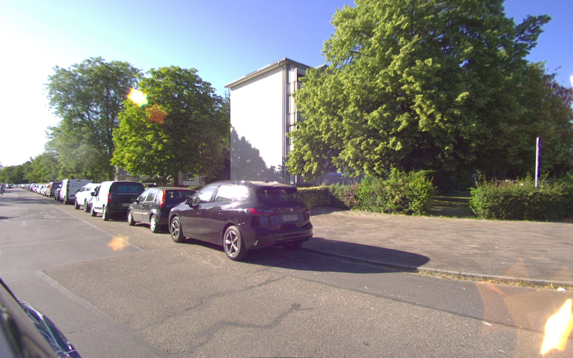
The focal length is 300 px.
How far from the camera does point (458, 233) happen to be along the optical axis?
837cm

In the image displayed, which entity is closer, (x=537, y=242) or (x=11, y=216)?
(x=537, y=242)

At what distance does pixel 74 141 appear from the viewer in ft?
151

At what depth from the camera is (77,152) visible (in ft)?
136

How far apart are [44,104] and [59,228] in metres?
46.3

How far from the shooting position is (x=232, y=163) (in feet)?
108

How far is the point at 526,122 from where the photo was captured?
543 inches

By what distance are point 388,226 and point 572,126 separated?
1162 centimetres

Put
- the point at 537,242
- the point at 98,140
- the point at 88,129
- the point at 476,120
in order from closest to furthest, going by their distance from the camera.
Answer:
the point at 537,242 → the point at 476,120 → the point at 98,140 → the point at 88,129

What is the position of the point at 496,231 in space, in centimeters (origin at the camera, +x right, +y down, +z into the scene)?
(628, 153, 873)

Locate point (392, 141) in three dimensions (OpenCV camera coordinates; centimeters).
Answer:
(505, -161, 1365)

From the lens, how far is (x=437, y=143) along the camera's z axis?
44.4ft

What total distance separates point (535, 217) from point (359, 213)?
6.57m

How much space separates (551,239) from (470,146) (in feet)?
25.6

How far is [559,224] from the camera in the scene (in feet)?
33.3

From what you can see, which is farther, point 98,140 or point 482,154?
point 98,140

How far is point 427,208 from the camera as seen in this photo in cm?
1253

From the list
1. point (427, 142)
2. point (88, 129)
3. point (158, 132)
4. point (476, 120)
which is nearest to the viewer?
point (476, 120)

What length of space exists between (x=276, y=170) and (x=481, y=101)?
17122 mm

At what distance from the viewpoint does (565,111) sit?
14.0 m

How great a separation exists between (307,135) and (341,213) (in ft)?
20.0

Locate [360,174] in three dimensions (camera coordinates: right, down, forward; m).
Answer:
(3.92, -0.16, 14.96)

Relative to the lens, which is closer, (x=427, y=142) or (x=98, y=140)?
(x=427, y=142)
